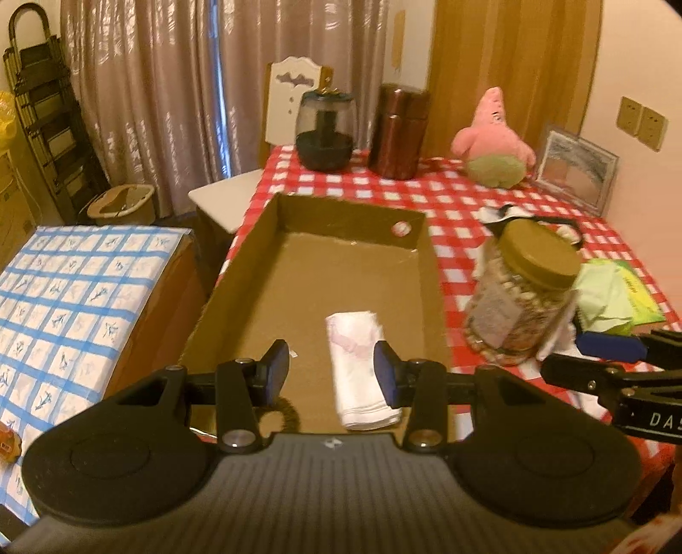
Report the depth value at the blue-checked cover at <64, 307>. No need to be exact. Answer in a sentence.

The z-distance from the camera to the blue-checked cover at <64, 307> is 0.65 metres.

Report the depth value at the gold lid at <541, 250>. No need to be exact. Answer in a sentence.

The z-distance from the camera to the gold lid at <541, 250> is 0.25 metres.

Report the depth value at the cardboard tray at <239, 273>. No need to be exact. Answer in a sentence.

The z-distance from the camera to the cardboard tray at <239, 273> is 0.33 metres.

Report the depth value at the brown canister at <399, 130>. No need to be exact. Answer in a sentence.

The z-distance from the camera to the brown canister at <399, 130> is 0.58 metres.

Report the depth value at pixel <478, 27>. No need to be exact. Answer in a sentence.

The z-distance from the camera to pixel <478, 27> is 0.52 metres.

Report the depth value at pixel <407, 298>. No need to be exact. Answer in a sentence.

The z-distance from the camera to pixel <407, 298> is 0.38 metres.

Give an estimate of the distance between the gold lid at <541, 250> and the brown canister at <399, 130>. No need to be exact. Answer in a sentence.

The real-world distance between the gold lid at <541, 250> and the brown canister at <399, 130> is approximately 0.42 metres.

